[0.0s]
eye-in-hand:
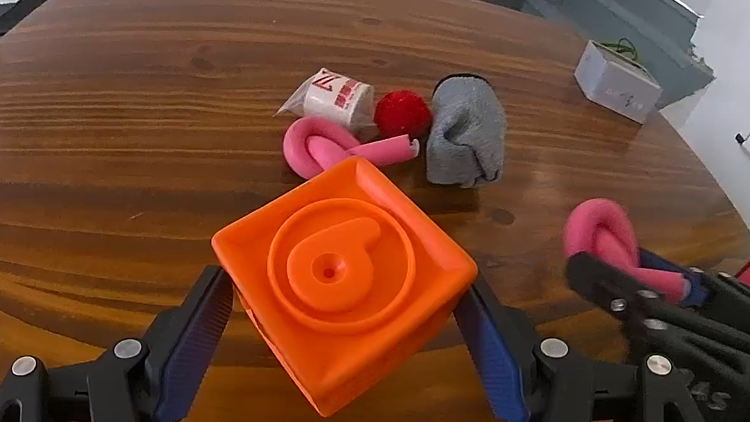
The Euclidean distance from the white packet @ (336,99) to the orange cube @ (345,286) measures 7.2 inches.
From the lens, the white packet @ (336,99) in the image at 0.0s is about 10.1 inches away.
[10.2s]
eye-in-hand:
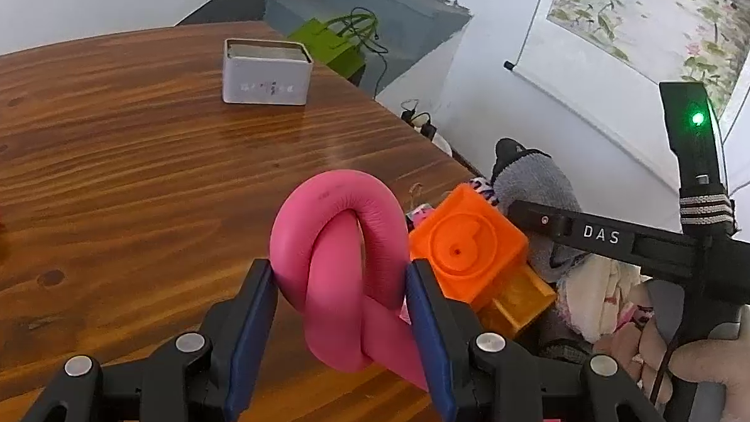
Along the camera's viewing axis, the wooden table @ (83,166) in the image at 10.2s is 12.4 inches out.
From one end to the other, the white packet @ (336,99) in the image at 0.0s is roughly 2.1 inches.
